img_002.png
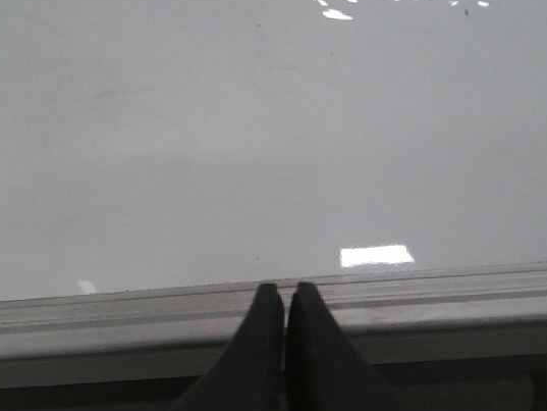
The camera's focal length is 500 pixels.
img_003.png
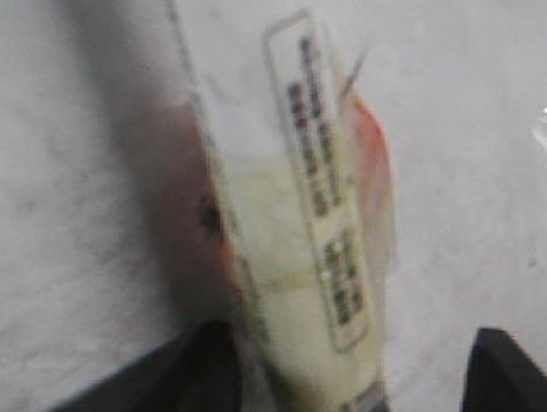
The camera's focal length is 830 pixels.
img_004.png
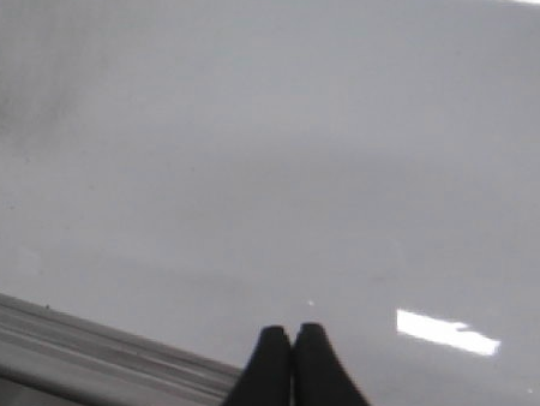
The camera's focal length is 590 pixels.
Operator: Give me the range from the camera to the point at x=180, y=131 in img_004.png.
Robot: approx. 16.7 cm
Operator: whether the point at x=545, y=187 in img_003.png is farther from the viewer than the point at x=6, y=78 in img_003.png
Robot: yep
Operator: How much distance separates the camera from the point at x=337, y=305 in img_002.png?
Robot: approx. 18.2 cm
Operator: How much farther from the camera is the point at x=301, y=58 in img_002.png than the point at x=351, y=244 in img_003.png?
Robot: 9.9 cm
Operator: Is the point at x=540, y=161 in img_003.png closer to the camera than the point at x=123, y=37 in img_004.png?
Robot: yep
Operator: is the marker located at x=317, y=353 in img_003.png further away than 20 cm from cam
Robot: nope
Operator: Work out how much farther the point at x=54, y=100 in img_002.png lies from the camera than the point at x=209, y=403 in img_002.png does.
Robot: approx. 12.2 cm
